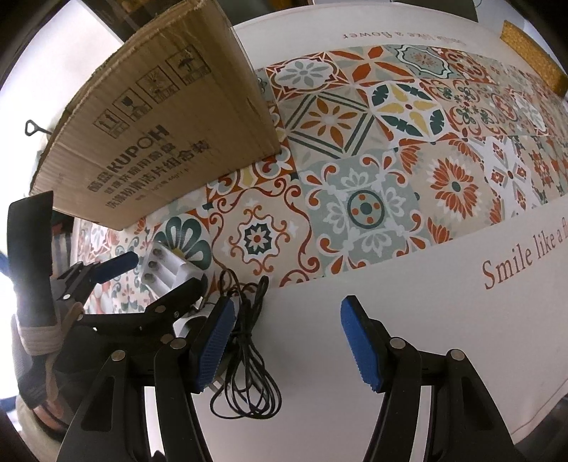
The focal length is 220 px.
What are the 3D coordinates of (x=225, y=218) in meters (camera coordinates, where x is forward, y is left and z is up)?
(0.193, 0.056, 0.024)

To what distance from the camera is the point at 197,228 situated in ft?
0.649

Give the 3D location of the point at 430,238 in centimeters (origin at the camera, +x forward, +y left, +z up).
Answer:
(14.5, -11.2, 0.4)

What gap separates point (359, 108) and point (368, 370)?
8.73 inches

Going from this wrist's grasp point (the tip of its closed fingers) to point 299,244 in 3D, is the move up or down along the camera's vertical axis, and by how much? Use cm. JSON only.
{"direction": "up", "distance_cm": 3.7}

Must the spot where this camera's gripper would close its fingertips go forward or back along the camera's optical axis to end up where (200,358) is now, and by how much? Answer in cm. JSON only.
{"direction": "back", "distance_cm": 6.0}

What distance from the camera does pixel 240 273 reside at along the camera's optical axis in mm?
178

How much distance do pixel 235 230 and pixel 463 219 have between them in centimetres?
20.0

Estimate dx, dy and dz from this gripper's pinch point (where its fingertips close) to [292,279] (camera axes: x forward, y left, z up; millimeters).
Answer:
(37, -3, 10)

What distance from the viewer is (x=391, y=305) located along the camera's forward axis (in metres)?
0.144

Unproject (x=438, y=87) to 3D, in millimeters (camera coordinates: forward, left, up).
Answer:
(165, -184, 192)

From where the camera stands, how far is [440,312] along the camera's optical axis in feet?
0.433

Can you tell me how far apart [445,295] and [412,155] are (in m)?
0.122

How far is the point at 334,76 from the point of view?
201 mm

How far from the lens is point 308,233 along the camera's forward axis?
0.171 metres

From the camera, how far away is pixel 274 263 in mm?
172

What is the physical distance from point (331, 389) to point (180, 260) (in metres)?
0.167

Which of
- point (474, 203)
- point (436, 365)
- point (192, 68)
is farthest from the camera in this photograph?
point (474, 203)

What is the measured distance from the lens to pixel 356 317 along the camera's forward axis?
0.095 meters

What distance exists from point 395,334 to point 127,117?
0.788ft

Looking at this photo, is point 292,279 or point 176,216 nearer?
point 292,279

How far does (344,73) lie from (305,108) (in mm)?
81

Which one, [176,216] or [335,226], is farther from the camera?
[176,216]

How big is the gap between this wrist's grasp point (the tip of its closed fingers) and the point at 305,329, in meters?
0.040

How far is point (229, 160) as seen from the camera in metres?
0.180

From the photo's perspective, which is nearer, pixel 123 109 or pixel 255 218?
pixel 123 109

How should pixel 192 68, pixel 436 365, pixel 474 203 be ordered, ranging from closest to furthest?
pixel 436 365, pixel 192 68, pixel 474 203
